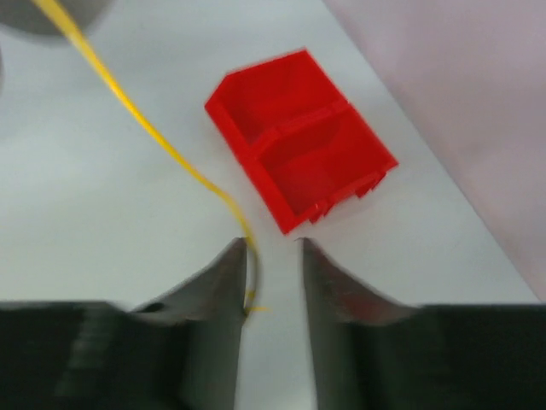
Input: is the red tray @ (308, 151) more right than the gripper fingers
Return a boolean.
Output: true
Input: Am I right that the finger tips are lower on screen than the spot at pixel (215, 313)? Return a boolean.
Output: false
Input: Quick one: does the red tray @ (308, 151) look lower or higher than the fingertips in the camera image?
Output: higher
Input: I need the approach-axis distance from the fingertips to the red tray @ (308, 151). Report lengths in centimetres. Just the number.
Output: 31.9
